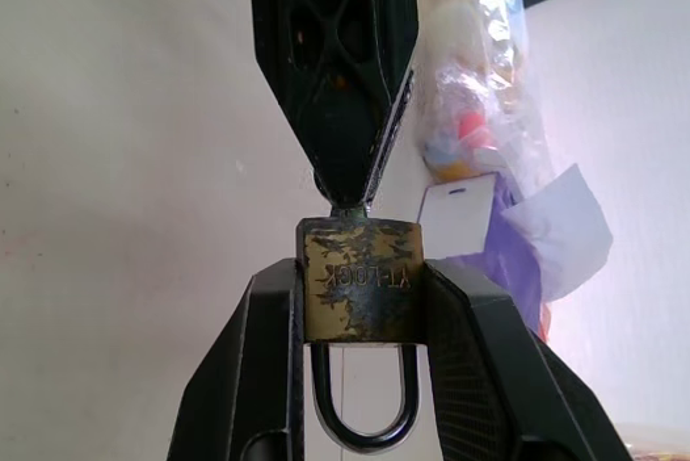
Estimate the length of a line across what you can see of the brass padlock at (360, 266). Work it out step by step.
Physical size ~ 2.3 cm
Endpoints: (360, 218), (360, 342)
Apparent size = 342 - 218 = 124 px
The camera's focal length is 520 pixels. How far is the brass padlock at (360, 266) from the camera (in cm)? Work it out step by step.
Depth = focal length * physical size / apparent size = 520 * 2.3 / 124 = 9.6 cm
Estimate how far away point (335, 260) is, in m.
0.10
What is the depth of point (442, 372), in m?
0.08
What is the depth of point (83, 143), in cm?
17.1
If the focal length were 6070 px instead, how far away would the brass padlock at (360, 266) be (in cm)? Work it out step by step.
Depth = focal length * physical size / apparent size = 6070 * 2.3 / 124 = 112.6 cm
